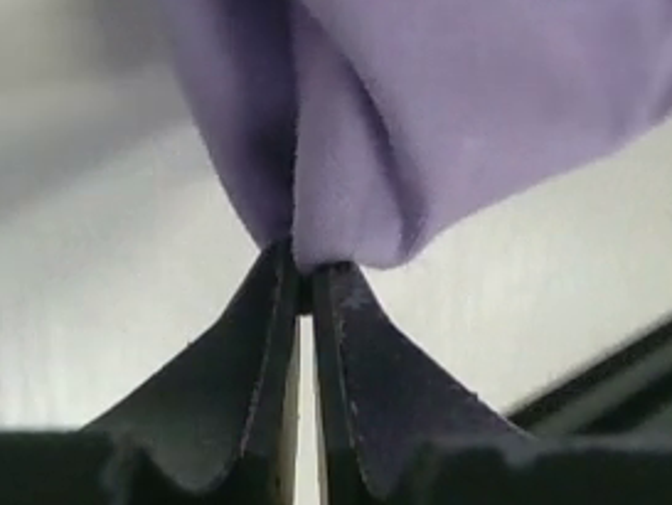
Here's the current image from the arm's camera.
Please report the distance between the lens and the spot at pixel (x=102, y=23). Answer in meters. Approximately 0.144 m.
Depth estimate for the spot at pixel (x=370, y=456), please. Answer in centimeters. Approximately 7.2 cm.
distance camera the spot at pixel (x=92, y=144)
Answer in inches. Approximately 6.0 in.
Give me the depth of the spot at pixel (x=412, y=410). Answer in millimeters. Approximately 84 mm.
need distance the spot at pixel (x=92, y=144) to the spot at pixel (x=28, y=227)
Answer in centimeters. Approximately 1.6 cm.
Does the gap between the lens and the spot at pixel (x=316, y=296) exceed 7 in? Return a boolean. False
